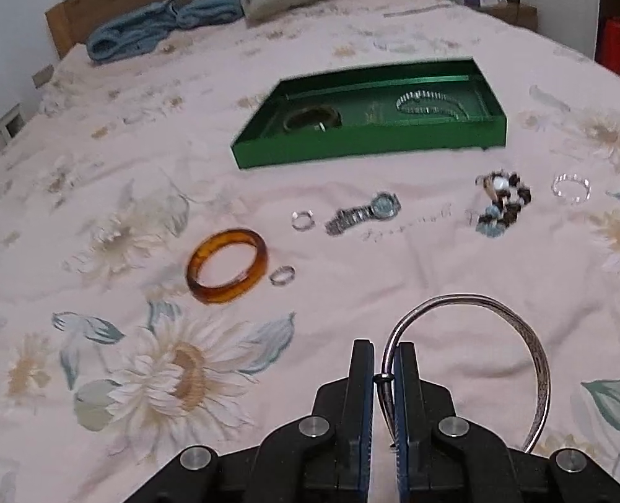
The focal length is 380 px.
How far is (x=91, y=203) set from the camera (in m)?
0.488

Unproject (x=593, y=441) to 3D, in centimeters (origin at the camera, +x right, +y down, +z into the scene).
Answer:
(14.9, 10.7, 14.7)

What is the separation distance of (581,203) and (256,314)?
0.283 meters

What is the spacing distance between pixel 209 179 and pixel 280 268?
187mm

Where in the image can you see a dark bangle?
(313, 118)

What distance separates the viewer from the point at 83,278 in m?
0.361

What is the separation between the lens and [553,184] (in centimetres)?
28.9

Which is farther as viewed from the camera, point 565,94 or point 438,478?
point 565,94

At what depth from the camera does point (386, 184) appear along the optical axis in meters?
0.343

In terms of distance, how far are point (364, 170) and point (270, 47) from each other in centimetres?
70.4

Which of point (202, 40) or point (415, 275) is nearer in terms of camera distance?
point (415, 275)

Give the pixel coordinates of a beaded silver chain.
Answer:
(427,103)

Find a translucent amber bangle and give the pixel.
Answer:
(227,265)

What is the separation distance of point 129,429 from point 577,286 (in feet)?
1.075

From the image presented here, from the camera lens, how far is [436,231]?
0.288 meters

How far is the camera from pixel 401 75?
0.514 meters

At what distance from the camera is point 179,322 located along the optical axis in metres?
0.285

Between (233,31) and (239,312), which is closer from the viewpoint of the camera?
(239,312)

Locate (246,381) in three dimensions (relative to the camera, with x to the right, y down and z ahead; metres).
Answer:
(-0.043, 0.083, 0.235)

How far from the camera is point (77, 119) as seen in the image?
957 millimetres

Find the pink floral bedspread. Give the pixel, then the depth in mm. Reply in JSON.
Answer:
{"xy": [96, 325], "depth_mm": 304}

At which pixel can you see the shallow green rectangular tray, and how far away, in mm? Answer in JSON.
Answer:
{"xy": [375, 149], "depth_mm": 380}
